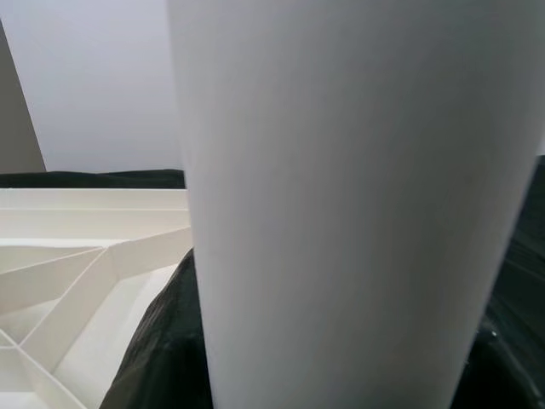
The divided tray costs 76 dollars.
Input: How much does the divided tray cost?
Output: 76 dollars
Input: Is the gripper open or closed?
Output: I can't tell, because no gripper fingers are clearly visible.
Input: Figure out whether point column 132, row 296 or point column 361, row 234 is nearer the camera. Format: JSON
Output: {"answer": "point column 361, row 234"}
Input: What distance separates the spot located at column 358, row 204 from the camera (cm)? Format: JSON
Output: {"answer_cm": 4.5}
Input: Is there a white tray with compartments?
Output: Yes, on the left
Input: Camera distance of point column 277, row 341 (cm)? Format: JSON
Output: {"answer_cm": 5.5}
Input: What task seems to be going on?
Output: Unclear from this view
